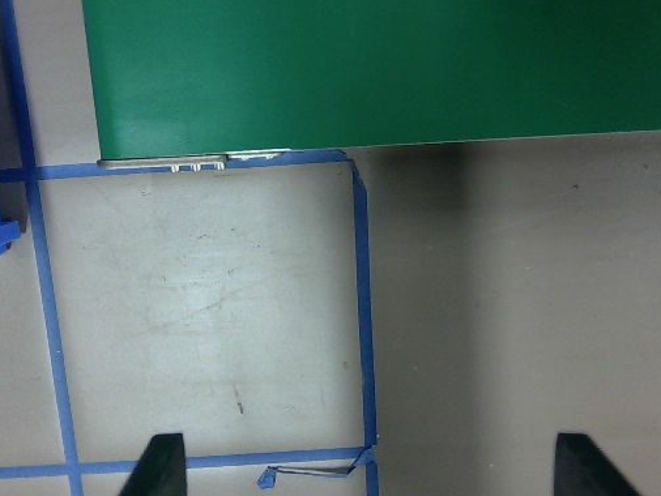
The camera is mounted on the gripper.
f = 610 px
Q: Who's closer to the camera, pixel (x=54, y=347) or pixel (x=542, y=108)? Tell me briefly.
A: Pixel (x=542, y=108), it seems.
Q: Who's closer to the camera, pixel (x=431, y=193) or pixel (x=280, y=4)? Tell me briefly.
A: Pixel (x=280, y=4), it seems.
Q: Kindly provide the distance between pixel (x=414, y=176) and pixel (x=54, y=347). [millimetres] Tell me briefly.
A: Best guess: 303 millimeters.
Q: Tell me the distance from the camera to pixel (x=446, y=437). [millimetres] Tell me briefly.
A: About 489 millimeters.
